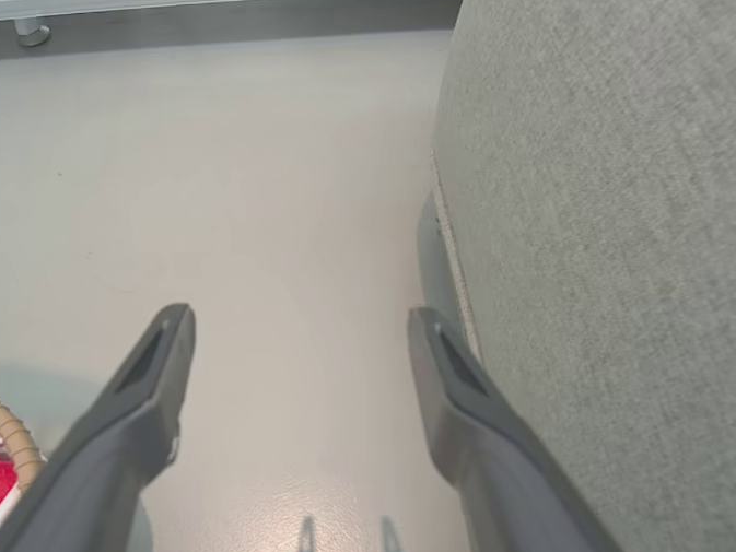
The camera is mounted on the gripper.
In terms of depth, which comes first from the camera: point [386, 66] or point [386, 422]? point [386, 422]
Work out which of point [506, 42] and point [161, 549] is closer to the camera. point [506, 42]
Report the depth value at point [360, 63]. 56.4cm
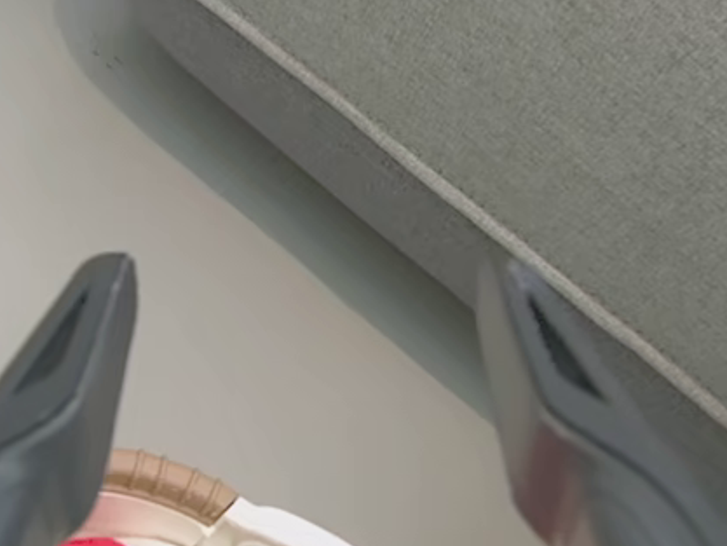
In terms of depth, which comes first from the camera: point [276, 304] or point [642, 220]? point [642, 220]
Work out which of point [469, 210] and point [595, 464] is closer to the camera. point [595, 464]
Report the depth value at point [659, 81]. 31.4cm
